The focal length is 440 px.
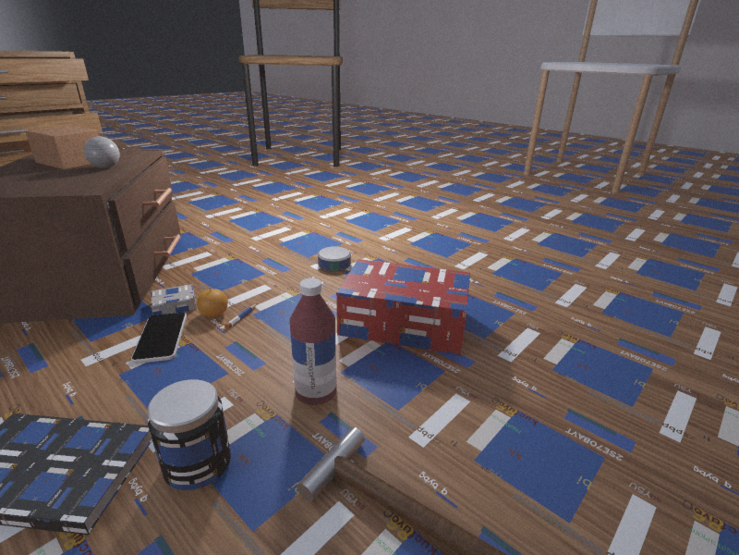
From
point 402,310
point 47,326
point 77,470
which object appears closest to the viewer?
point 77,470

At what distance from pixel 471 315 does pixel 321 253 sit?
0.409m

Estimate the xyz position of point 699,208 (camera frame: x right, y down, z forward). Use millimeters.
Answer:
(1212, -253, 1606)

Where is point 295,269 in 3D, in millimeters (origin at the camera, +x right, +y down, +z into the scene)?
(-188, -20, 1106)

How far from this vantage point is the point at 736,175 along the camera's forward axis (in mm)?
2065

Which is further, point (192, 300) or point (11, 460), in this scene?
point (192, 300)

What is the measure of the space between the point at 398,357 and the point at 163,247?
0.669 metres

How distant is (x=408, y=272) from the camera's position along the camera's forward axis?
890mm

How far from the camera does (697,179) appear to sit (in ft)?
6.480

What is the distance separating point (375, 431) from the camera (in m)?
0.643

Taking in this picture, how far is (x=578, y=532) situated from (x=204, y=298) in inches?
28.56

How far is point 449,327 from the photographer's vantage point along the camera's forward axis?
78.7 cm

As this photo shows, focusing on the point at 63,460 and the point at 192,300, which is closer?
the point at 63,460

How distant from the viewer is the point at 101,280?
86.2cm

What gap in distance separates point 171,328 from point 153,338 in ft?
0.122

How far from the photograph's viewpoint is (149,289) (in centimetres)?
100.1

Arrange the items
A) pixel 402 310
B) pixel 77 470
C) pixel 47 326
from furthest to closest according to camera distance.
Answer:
1. pixel 47 326
2. pixel 402 310
3. pixel 77 470

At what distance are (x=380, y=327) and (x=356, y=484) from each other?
32.4 cm

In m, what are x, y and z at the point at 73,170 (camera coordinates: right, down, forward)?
(-0.634, -0.228, 0.937)

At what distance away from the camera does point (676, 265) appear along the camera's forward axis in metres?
1.171

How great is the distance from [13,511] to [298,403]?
358 millimetres

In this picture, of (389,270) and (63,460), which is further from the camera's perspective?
(389,270)

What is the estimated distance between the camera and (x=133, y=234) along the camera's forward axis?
89.7cm
